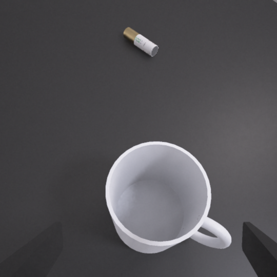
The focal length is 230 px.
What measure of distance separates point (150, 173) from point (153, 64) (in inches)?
8.78

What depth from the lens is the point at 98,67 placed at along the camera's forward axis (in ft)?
1.32

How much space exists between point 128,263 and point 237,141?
225mm

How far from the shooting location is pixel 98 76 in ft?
1.28

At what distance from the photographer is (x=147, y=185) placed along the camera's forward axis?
295 millimetres

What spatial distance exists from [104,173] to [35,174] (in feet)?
0.29

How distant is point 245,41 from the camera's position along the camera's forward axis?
0.46 m

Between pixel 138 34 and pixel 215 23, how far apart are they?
0.18 meters

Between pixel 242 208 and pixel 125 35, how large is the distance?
0.35 m

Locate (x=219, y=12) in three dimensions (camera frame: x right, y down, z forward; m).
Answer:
(0.183, -0.282, 0.500)

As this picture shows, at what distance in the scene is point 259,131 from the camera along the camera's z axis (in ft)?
1.14

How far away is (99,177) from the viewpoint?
0.994ft

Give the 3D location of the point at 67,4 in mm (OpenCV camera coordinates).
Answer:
(-149, -282, 488)

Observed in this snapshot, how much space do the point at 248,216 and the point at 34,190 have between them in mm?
272

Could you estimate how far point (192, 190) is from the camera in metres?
0.23

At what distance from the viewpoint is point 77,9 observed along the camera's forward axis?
0.48m

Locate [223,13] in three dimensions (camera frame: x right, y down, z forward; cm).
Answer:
(19.1, -28.1, 50.0)

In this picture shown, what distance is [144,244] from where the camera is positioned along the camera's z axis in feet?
0.57
